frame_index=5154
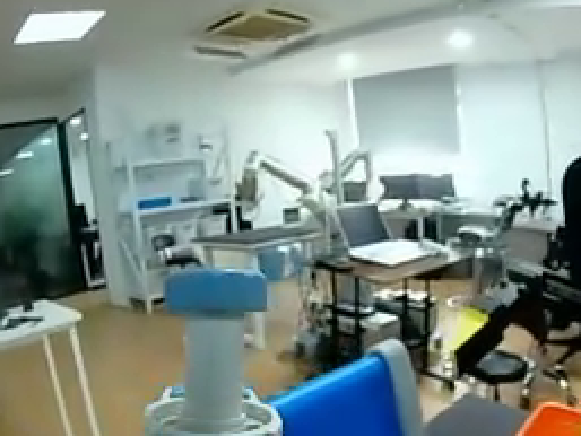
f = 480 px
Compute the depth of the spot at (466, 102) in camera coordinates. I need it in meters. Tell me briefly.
Approximately 5.48 metres.

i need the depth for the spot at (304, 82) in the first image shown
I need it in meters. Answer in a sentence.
It's about 6.40 metres away.

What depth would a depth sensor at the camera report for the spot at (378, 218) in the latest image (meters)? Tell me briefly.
Somewhere near 2.56 metres.

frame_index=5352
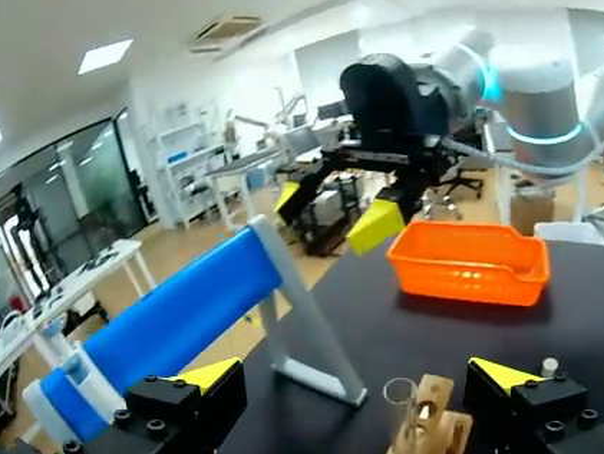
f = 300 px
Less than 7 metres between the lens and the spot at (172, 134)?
Yep

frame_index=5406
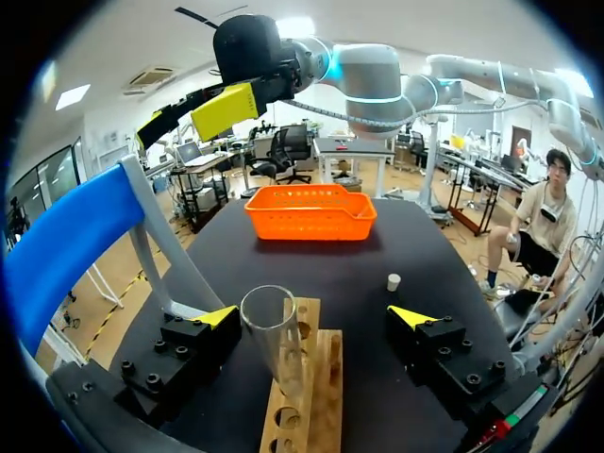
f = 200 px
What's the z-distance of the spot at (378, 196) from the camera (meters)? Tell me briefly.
1.92 metres or so.

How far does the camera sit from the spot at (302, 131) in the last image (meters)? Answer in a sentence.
The camera is 2.94 metres from the spot at (302, 131) in the last image.

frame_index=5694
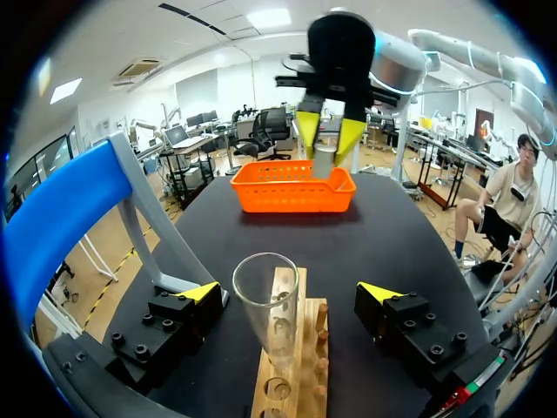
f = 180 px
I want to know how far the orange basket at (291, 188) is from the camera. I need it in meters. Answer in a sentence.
The orange basket at (291, 188) sits about 0.40 metres away.

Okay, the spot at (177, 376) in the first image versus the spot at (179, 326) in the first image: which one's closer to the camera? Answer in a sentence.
The spot at (177, 376) in the first image is the nearer one.

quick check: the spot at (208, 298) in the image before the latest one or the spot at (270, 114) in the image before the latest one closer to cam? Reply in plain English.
The spot at (208, 298) in the image before the latest one.

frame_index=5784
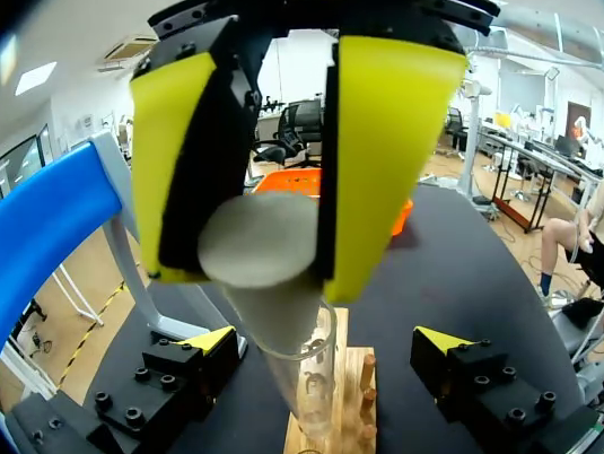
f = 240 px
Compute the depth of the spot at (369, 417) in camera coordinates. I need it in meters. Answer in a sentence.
Its depth is about 0.16 metres.

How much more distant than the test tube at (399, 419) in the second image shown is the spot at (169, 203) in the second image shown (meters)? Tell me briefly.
About 4.32 metres.

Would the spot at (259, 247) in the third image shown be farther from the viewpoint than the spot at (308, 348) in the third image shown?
Yep

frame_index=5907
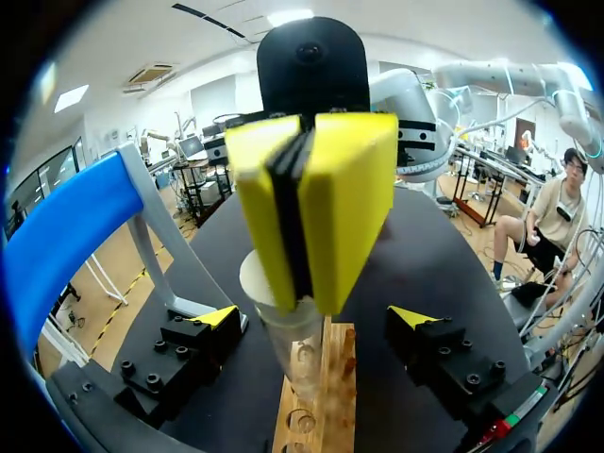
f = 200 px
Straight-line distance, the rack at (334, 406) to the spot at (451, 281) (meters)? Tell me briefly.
Close to 0.29 metres.

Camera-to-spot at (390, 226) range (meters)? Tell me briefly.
0.45 metres.

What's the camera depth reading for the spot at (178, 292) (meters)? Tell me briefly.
About 0.31 metres from the camera.

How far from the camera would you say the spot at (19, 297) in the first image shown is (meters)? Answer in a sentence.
Its depth is about 4.94 metres.

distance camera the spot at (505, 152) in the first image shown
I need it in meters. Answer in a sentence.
It's roughly 5.19 metres from the lens.

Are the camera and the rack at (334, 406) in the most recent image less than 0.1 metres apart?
Nope

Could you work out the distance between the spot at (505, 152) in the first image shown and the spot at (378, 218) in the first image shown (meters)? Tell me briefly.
approx 3.42 metres

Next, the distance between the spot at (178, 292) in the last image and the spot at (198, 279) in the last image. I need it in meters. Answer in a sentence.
It comes to 0.17 metres.

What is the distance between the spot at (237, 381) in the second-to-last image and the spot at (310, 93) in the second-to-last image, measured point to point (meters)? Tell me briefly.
Approximately 5.16 metres.

